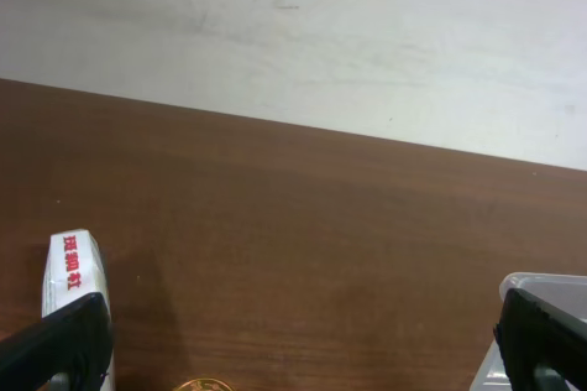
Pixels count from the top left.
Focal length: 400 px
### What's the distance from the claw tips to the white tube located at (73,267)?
22.1 cm

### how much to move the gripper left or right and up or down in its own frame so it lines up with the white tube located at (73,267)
left: 15.0 cm, down: 9.5 cm

